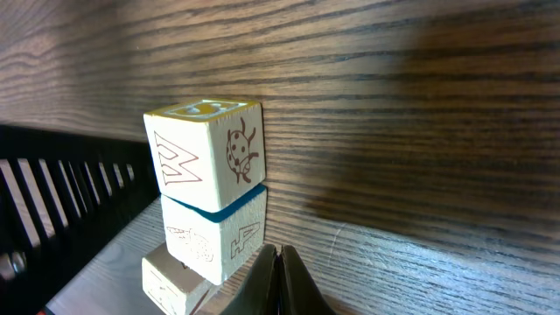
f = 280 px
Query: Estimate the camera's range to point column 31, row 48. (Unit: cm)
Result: ~19.3 centimeters
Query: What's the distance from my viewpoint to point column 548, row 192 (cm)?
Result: ~6.7 centimeters
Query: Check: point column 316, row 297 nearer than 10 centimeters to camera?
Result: Yep
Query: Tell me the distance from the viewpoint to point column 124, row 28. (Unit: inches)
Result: ~5.2 inches
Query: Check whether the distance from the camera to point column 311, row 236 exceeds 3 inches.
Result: Yep
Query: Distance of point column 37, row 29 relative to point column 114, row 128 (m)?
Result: ~0.085 meters
